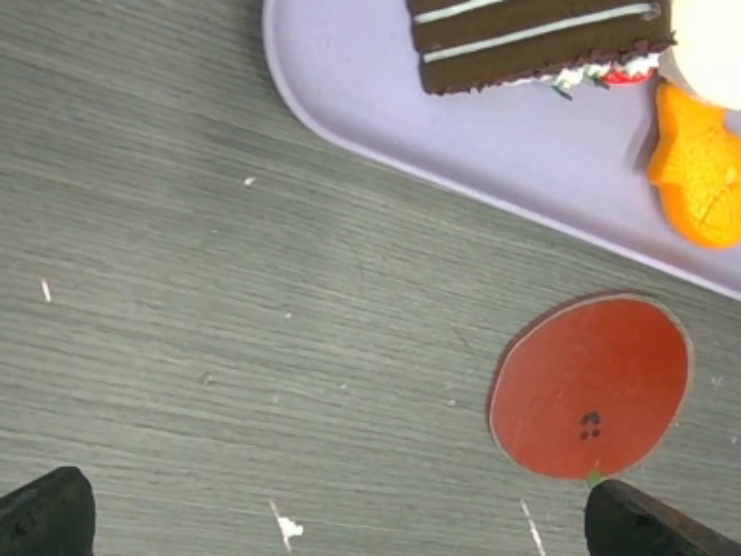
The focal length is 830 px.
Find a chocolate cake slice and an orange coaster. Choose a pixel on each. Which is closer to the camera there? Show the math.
Chocolate cake slice: pixel (553, 18), depth: about 22.6 cm
Orange coaster: pixel (593, 377), depth: about 31.8 cm
Comparison: 22.6 < 31.8
Closer to the camera: chocolate cake slice
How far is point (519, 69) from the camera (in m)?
0.236
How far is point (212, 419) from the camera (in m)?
0.279
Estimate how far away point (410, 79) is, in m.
0.251
